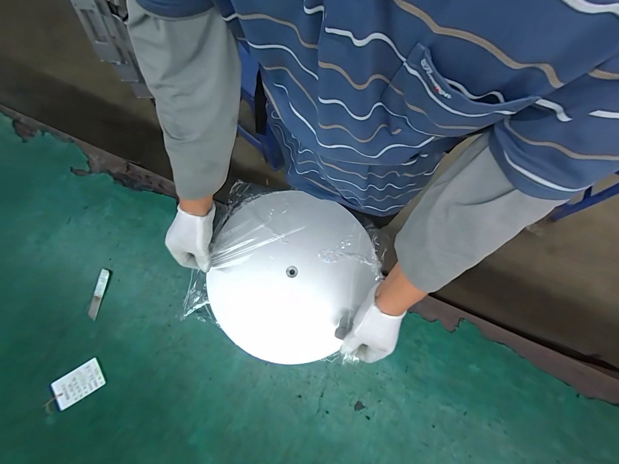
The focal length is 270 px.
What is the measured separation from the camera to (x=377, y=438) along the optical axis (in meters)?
0.476

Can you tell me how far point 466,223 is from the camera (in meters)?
0.292

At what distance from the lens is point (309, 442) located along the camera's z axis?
0.477 m

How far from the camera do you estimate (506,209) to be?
0.878 feet

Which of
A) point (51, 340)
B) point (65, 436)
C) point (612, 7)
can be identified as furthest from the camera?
point (51, 340)

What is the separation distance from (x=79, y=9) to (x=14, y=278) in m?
0.907

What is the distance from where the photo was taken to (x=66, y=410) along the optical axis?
477 millimetres

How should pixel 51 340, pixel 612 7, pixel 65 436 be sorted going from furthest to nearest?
1. pixel 51 340
2. pixel 65 436
3. pixel 612 7

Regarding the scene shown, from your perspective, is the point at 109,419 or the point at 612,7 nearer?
the point at 612,7

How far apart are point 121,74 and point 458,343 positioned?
56.74 inches

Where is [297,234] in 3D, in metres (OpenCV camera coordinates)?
(-0.024, 0.006, 0.553)

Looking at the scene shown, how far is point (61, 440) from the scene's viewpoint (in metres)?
0.456

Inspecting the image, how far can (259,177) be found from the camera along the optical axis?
1341 millimetres

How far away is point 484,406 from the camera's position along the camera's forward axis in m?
0.478

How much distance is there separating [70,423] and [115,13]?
1.290 m

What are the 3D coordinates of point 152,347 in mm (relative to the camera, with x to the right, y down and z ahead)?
(-295, 217, 509)

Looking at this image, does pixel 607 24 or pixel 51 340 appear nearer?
pixel 607 24

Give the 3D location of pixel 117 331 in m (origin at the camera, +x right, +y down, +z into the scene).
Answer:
(-0.366, 0.190, 0.519)

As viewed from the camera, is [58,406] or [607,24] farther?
[58,406]

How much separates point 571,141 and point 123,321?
2.249 ft

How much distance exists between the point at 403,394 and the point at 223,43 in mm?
603

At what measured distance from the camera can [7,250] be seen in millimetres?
540

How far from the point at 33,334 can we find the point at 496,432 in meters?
0.860
